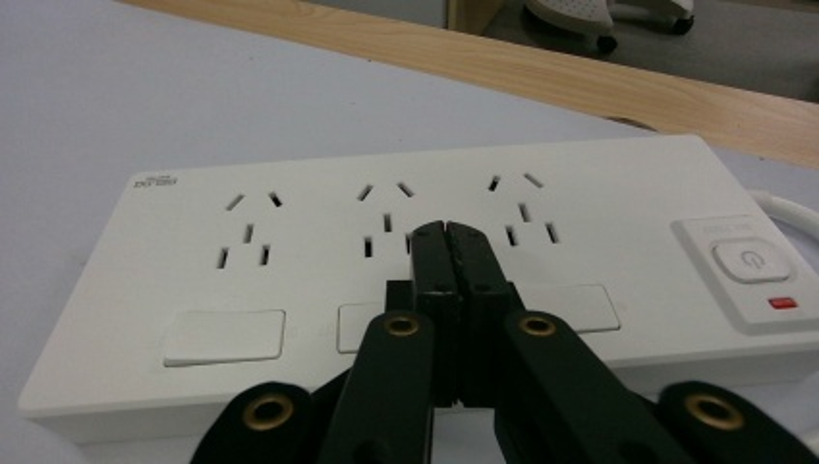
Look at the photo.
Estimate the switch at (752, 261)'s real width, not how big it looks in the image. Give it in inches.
0.8 inches.
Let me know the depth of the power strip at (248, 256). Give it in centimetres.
12.7 centimetres.
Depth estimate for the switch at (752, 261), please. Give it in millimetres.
118 millimetres.
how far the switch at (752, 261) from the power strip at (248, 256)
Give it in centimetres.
14.6 centimetres.
